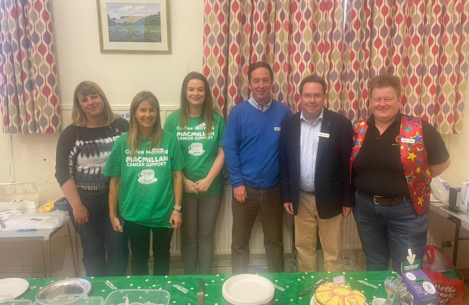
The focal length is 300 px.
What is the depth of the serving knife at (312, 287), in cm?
118.5
